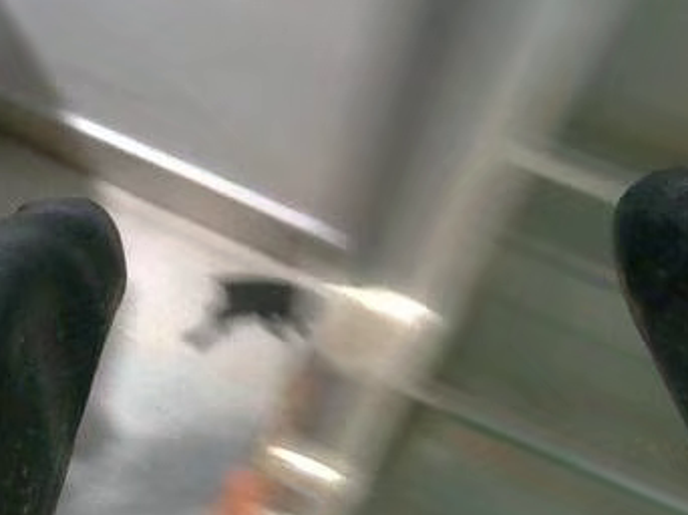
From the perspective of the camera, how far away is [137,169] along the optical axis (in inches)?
37.50

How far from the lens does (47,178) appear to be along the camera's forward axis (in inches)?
36.17

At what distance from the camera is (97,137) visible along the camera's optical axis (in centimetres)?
94.2

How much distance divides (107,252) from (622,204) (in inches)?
2.47

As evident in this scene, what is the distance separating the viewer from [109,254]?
9.7 centimetres

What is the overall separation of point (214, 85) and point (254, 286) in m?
0.23

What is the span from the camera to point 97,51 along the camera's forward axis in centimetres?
84.8

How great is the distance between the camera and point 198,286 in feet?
2.96

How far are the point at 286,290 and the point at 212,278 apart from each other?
8.5 centimetres

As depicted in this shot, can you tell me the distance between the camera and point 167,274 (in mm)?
899

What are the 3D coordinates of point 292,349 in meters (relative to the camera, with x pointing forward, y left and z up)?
(0.889, 0.056, -0.099)

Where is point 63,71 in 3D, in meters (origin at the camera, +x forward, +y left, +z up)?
(0.891, 0.318, 0.210)

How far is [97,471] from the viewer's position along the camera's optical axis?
79.5 centimetres

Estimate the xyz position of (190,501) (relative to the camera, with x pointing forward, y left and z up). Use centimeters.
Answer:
(80.1, 14.9, -23.6)

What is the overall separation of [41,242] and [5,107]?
38.19 inches

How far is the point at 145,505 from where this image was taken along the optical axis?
2.594 feet
